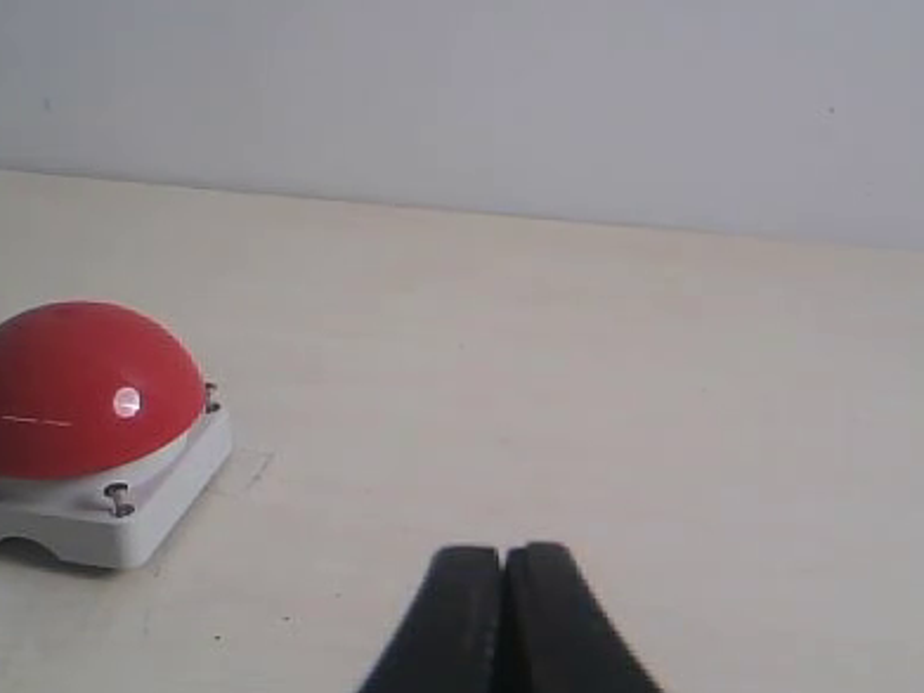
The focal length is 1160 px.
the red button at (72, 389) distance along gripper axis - 10.3 inches.
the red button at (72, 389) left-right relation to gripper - Left.
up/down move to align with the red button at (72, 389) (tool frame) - 3.6 inches down.
